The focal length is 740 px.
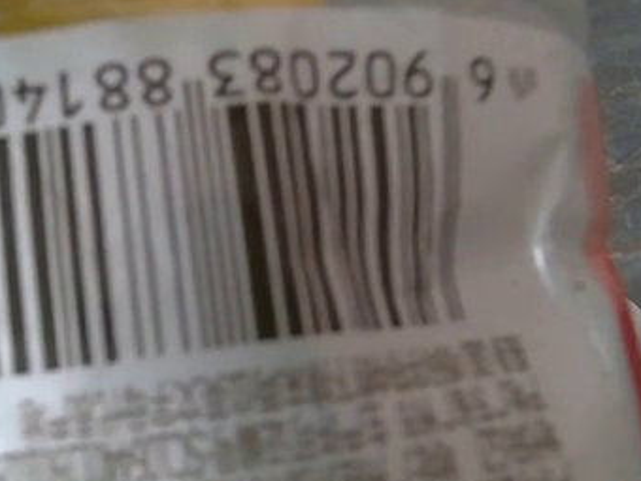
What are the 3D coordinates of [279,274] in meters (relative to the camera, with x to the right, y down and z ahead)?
(-0.003, 0.003, 0.055)

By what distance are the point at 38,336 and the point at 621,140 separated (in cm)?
32.8

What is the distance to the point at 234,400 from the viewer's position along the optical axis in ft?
0.169

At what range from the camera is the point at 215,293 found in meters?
0.053

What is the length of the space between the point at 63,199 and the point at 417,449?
0.032m

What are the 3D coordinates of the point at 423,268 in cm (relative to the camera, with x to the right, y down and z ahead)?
(0.8, 0.2, 5.9)

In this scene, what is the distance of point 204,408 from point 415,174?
0.024m

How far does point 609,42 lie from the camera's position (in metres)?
0.380

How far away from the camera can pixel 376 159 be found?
58mm

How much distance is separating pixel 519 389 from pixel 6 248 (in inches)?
1.60

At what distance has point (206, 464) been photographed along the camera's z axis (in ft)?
0.163

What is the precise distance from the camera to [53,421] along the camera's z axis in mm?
49

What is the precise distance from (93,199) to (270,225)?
13 millimetres

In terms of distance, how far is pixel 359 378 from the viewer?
0.054m

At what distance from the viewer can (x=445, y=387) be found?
0.057 meters

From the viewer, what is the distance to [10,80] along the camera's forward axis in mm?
55

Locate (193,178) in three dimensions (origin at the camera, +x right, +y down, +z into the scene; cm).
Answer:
(-1.0, -0.5, 5.4)

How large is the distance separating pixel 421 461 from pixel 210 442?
1.6 centimetres
